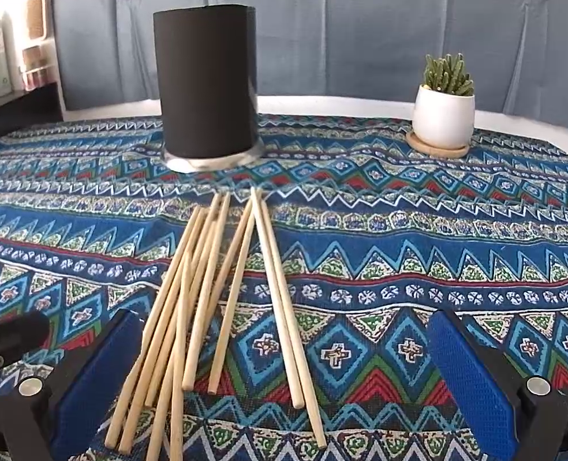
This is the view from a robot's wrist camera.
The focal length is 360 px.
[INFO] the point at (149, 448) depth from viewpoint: 4.6 inches
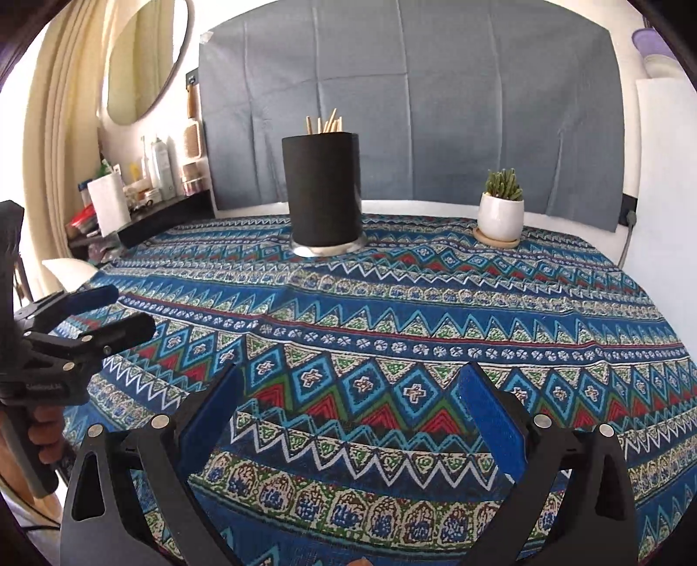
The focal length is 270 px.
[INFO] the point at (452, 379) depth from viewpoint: 6.6 inches
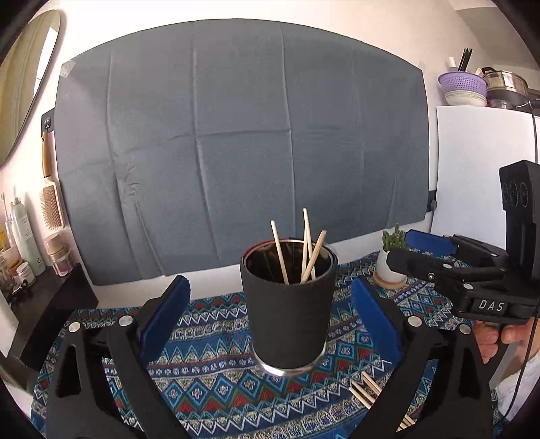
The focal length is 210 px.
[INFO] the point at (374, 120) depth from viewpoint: 19.2 inches
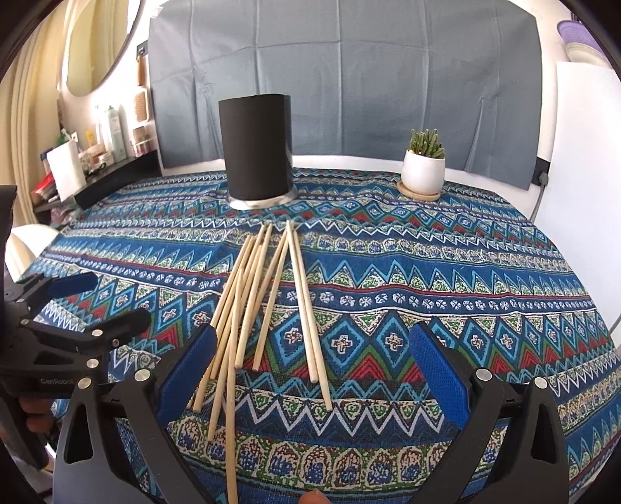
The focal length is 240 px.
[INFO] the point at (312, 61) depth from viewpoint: 16.6 inches
